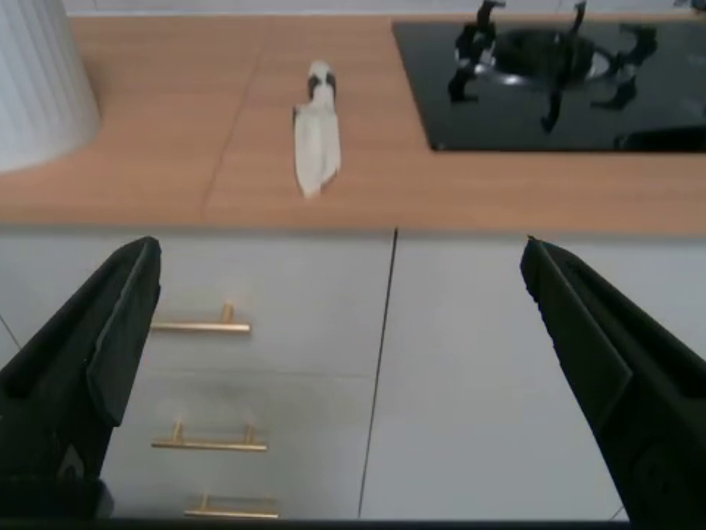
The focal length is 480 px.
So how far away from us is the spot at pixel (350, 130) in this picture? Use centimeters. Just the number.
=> 45.9
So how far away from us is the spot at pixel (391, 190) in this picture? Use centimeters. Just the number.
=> 38.4
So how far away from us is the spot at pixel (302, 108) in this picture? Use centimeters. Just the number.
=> 46.7
